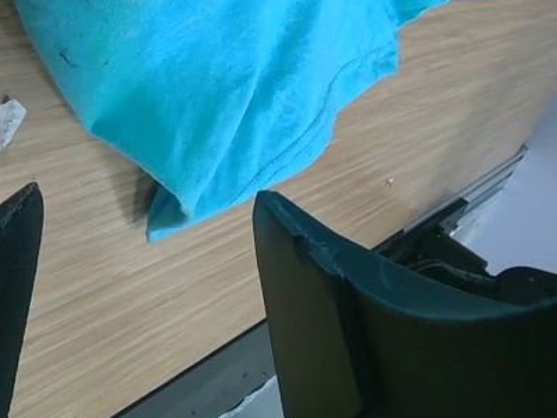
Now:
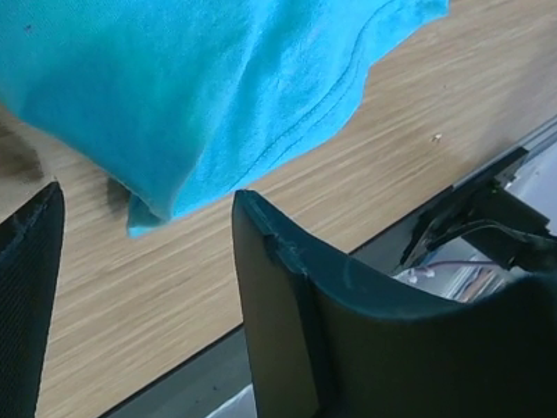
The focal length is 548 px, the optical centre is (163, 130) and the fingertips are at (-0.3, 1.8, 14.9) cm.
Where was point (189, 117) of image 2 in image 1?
[209, 138]
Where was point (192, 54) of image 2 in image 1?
[211, 91]
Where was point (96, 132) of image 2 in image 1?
[144, 145]
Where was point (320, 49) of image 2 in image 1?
[302, 93]
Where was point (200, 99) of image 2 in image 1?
[217, 124]
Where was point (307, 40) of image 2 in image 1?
[293, 86]
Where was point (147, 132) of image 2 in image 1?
[180, 149]
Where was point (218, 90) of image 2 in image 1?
[230, 119]
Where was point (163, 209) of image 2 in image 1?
[190, 208]
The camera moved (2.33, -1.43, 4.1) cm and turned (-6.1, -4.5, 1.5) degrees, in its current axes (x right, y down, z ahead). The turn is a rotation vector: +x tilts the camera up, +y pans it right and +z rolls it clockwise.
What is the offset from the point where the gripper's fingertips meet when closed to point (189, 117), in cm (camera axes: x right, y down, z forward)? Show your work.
Same point in image 1: (209, 138)
Lens distortion: small
Corrected for the turn = (209, 138) rotated by (6.1, 4.5, -1.5) degrees = (252, 77)
Parallax in x = 252 − 189 = 63 px
Pixels from centre = 252 − 163 = 89 px
Depth = (focal length × move right − pixels from centre × move ahead) ÷ parallax = (548 × 2.33 − 89 × 4.1) ÷ 63 = (1276.84 − 364.9) ÷ 63 = 911.94 ÷ 63 = 14.5 cm
Right of the camera = (x − centre x) × depth ÷ focal length = (189 − 163) × 14.5 ÷ 548 = 0.7 cm
Down from the camera = (y − centre y) × depth ÷ focal length = (117 − 130) × 14.5 ÷ 548 = -0.3 cm
Offset = (right, down, depth) − fingertips = (0.7, -0.3, 14.5) − (-0.3, 1.8, 14.9) = (1.0, -2.1, -0.4) cm
Would the fingertips close on that exact spot? maybe
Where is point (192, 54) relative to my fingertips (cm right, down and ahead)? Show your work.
Same point in image 1: (211, 91)
Lens distortion: small
Corrected for the turn = (211, 91) rotated by (6.1, 4.5, -1.5) degrees = (254, 29)
Parallax in x = 254 − 192 = 62 px
Pixels from centre = 254 − 163 = 91 px
Depth = (focal length × move right − pixels from centre × move ahead) ÷ parallax = (548 × 2.33 − 91 × 4.1) ÷ 62 = (1276.84 − 373.1) ÷ 62 = 903.74 ÷ 62 = 14.6 cm
Right of the camera = (x − centre x) × depth ÷ focal length = (192 − 163) × 14.6 ÷ 548 = 0.8 cm
Down from the camera = (y − centre y) × depth ÷ focal length = (54 − 130) × 14.6 ÷ 548 = -2.0 cm
Offset = (right, down, depth) − fingertips = (0.8, -2.0, 14.6) − (-0.3, 1.8, 14.9) = (1.1, -3.8, -0.3) cm
Would the fingertips close on that exact spot? no
